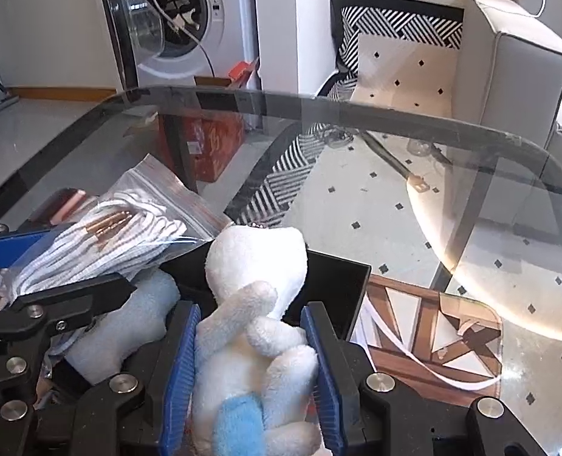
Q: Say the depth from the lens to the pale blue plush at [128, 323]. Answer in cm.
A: Its depth is about 18 centimetres.
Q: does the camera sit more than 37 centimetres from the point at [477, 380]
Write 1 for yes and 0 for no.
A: 0
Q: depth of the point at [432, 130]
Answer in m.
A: It's about 0.44 metres away.
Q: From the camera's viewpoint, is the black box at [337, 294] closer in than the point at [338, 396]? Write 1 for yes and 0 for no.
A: 0
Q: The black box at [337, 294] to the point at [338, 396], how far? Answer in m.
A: Just about 0.11 metres.
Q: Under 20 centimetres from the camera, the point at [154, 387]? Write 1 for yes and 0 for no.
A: 1
